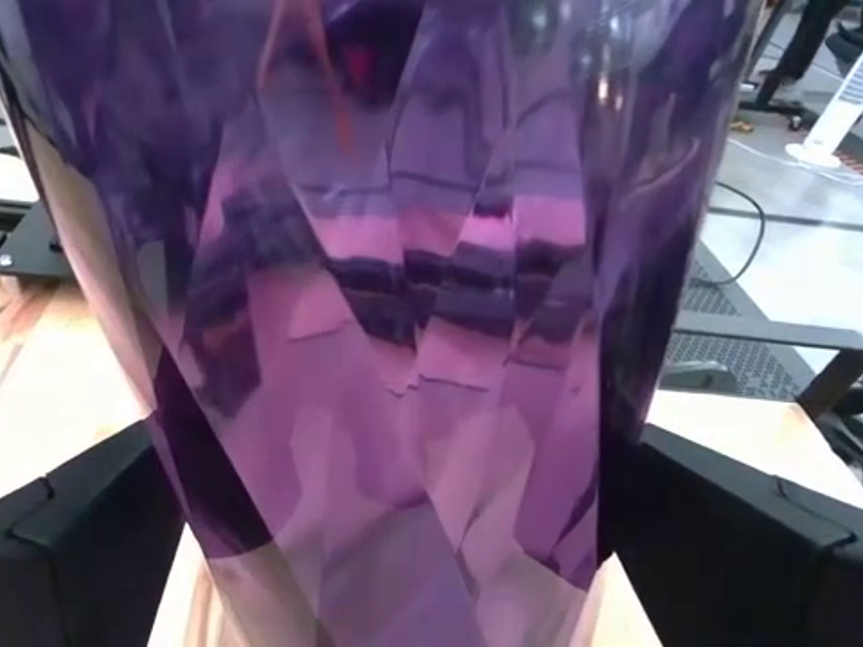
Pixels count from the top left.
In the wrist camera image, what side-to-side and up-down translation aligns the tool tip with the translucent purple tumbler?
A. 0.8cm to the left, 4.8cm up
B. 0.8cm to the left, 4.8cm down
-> A
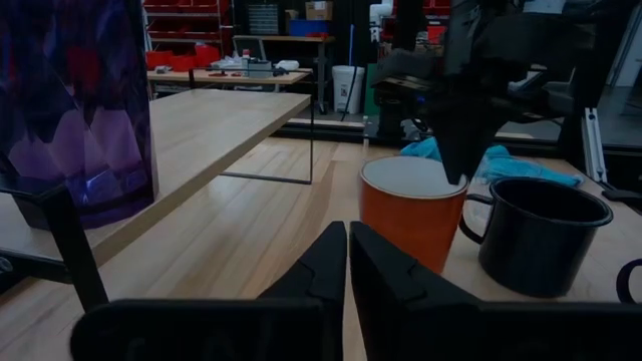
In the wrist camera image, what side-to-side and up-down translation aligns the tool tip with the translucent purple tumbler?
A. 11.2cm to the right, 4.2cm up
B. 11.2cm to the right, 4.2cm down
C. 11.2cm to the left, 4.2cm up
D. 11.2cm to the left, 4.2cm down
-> C
